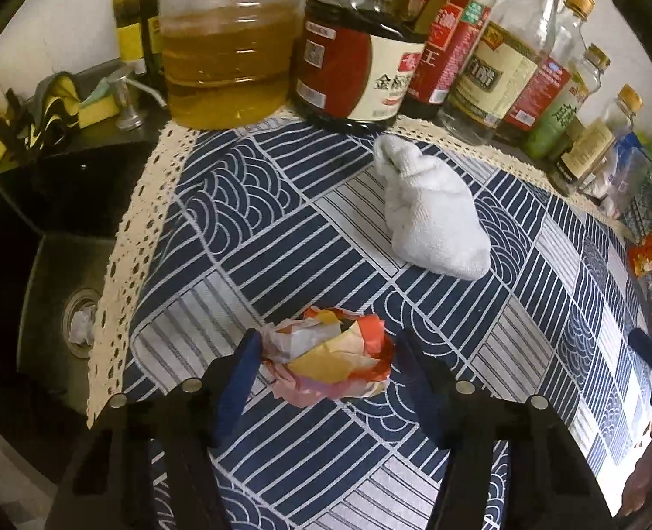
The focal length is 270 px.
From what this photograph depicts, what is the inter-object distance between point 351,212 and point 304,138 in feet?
0.26

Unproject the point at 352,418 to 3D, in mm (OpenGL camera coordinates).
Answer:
(14, -83, -130)

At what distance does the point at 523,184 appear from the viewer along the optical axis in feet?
0.78

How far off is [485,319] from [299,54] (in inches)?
9.76

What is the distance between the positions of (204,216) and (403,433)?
18.0 centimetres

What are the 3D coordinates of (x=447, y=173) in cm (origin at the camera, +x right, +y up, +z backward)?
(7.4, 5.6, -14.7)

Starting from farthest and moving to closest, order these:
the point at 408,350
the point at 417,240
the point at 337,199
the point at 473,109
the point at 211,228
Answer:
the point at 473,109, the point at 337,199, the point at 211,228, the point at 417,240, the point at 408,350

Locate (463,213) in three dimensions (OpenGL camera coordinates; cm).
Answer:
(8.1, 3.0, -14.2)

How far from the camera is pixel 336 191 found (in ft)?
0.61

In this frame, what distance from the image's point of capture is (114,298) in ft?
0.42

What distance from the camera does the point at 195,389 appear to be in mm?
73

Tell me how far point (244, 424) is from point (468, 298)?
16.3cm

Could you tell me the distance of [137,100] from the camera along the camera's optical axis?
174 mm

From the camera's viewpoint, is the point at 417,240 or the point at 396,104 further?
the point at 396,104

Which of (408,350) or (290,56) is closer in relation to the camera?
(408,350)

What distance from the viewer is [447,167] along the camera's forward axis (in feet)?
0.49

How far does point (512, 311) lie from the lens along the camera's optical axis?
0.17 meters

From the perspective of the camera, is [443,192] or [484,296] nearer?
[443,192]

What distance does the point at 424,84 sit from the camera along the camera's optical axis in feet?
0.67

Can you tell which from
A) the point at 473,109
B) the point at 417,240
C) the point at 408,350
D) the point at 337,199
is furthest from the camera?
the point at 473,109

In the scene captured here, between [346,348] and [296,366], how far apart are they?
2.1 cm

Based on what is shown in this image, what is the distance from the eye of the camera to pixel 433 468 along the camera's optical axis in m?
0.12

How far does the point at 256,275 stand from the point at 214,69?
0.521 feet
